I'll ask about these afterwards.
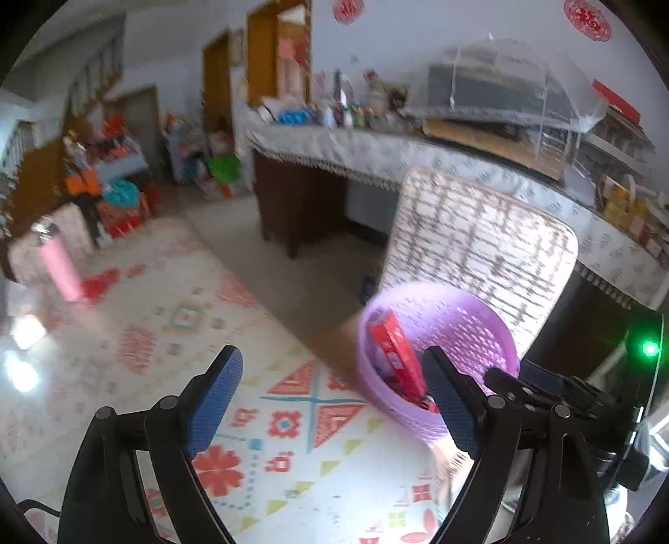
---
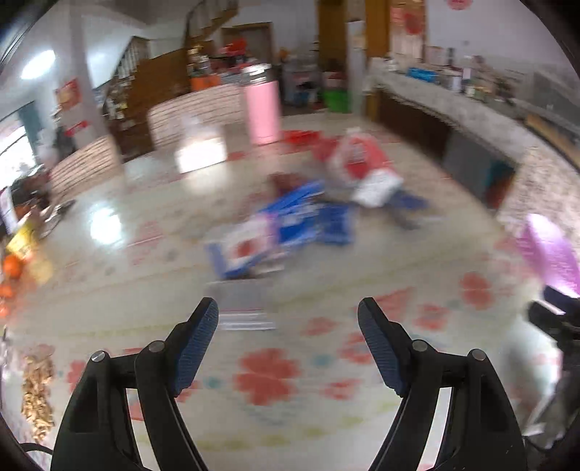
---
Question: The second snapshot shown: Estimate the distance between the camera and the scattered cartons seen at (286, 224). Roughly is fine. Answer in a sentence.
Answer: The camera depth at the scattered cartons seen at (286, 224) is 8 in.

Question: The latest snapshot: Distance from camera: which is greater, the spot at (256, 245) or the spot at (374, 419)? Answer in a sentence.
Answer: Of the two, the spot at (256, 245) and the spot at (374, 419), the farther is the spot at (256, 245).

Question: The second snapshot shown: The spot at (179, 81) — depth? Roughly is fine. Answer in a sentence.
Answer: From where the picture was taken, the spot at (179, 81) is about 76 in away.

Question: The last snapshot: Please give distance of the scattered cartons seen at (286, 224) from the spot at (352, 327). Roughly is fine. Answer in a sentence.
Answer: A string stretched from the scattered cartons seen at (286, 224) to the spot at (352, 327) would measure 4 in.

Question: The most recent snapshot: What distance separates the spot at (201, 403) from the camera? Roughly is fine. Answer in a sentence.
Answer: The spot at (201, 403) is at a depth of 6 in.

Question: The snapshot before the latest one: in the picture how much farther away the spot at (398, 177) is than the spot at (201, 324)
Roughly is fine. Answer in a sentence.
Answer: Relative to the spot at (201, 324), the spot at (398, 177) is further back by 22 in.

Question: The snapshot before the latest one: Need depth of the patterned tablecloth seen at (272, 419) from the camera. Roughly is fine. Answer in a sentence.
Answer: The distance from the camera to the patterned tablecloth seen at (272, 419) comes out to 9 in.

